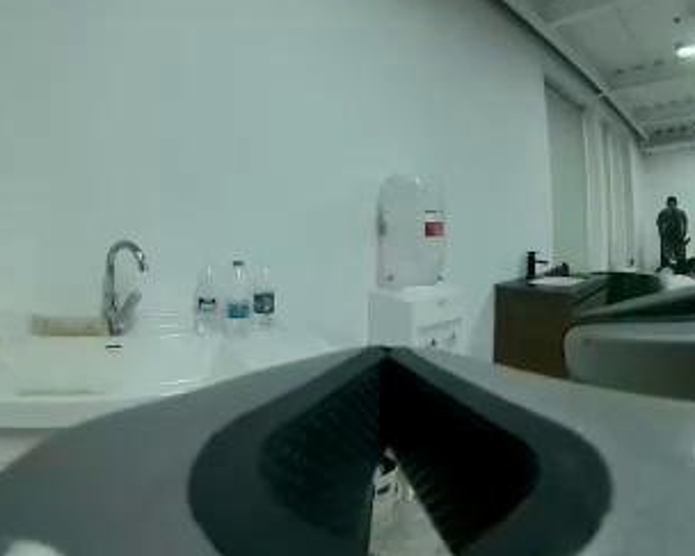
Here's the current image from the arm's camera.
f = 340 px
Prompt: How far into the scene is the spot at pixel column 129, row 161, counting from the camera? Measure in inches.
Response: Its depth is about 34.5 in.

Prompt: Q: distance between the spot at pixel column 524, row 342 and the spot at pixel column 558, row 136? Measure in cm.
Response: Estimated: 223.7 cm.

